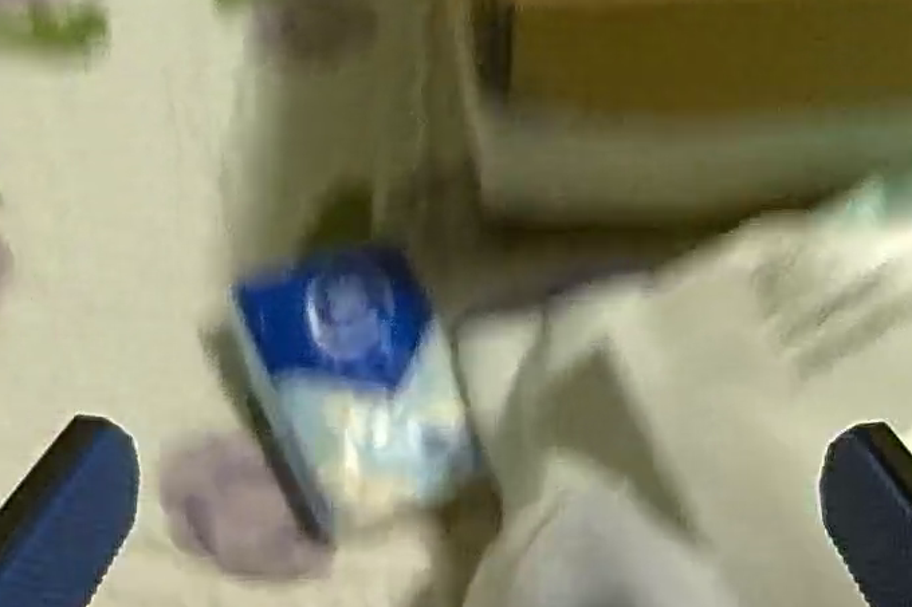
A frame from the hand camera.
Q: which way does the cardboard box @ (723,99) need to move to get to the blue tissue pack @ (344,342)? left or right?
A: Left
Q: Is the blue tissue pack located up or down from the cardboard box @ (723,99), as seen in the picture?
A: Down
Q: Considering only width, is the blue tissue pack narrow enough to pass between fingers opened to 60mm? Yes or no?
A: Yes
